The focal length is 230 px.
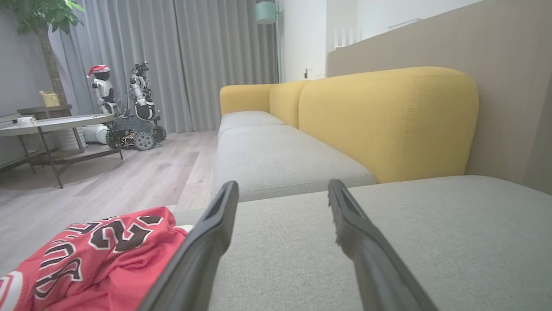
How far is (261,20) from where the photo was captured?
3.073 metres

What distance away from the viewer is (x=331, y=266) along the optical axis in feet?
1.022

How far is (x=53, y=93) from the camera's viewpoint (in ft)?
7.619

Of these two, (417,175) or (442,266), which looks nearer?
(442,266)

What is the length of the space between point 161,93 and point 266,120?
228.7cm

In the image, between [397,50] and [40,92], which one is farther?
[40,92]

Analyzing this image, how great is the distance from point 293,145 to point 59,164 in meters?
2.233

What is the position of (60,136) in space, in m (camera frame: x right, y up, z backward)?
(-2.494, 0.227, -2.600)

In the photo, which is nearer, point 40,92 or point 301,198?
point 301,198

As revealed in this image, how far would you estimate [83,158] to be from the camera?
1.995m

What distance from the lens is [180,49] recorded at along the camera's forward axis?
3.373 meters

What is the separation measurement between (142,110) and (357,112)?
256.6 cm

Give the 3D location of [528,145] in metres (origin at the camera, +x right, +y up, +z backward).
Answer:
(0.741, 0.031, -0.615)

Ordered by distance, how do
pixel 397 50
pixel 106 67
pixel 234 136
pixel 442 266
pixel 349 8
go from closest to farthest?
pixel 442 266
pixel 397 50
pixel 234 136
pixel 349 8
pixel 106 67

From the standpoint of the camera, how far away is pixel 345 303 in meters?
0.257

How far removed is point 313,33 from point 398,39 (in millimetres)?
1178

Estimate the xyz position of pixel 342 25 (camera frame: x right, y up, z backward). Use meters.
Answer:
(0.544, 1.053, -1.864)

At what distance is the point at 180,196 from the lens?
1.423 m

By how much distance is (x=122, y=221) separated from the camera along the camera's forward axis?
11.51 inches

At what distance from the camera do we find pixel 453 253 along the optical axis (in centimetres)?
31.9

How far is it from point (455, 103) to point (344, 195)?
0.827 m

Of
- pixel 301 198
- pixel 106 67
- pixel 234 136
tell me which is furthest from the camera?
pixel 106 67

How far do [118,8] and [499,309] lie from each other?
4.323 m
